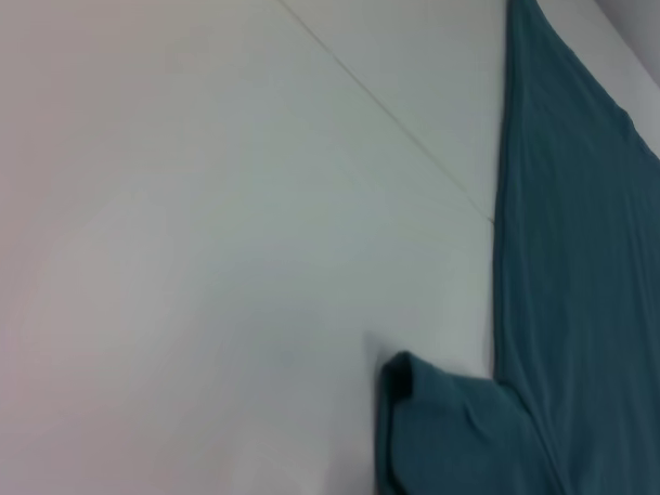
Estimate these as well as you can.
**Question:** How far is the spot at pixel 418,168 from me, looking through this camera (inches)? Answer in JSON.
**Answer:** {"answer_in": 12.9}

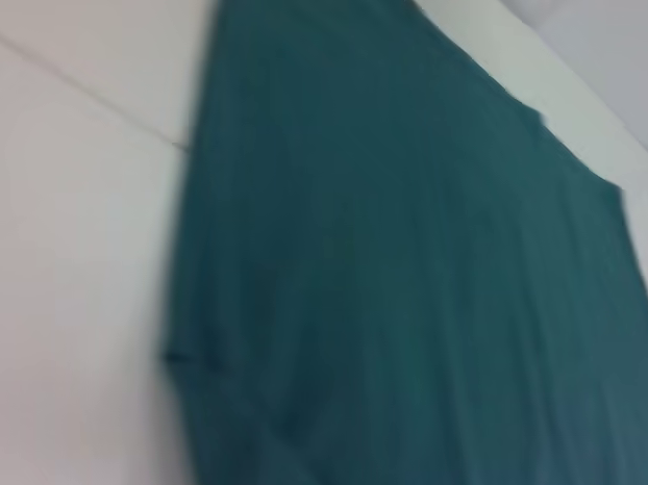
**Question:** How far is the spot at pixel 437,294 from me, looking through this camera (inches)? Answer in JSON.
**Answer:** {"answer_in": 14.7}

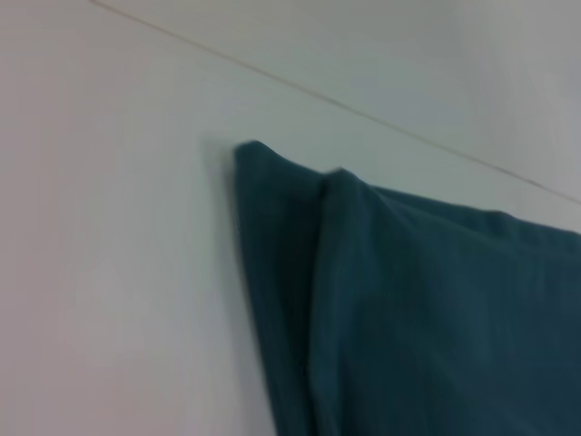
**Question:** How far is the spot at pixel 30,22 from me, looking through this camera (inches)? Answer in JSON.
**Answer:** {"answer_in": 9.5}

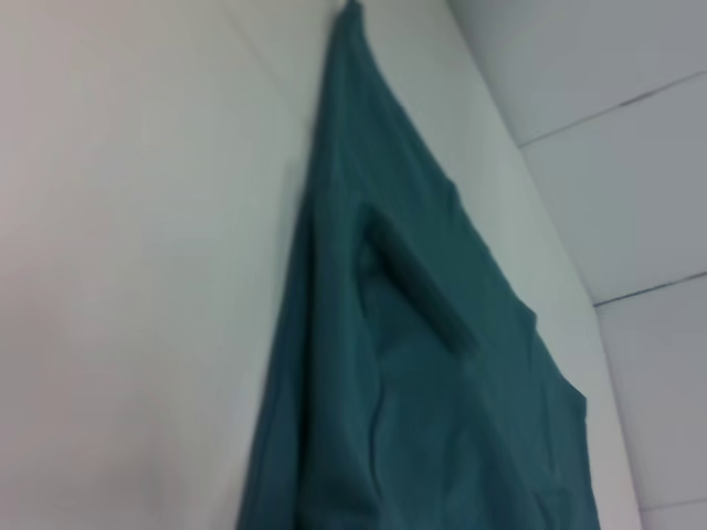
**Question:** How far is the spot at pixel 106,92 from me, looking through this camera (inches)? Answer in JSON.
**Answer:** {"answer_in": 8.9}

